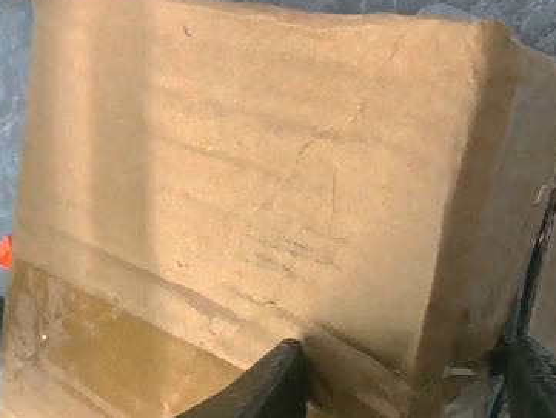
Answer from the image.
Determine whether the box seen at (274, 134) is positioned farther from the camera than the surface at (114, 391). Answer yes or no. No
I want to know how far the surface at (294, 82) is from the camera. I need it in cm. Estimated at 14.7 cm.
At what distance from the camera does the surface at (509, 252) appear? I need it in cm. Approximately 12.9 cm.
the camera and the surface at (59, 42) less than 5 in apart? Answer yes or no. No
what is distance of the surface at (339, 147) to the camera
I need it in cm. The depth is 13.7 cm.
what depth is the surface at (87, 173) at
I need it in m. Around 0.208 m.
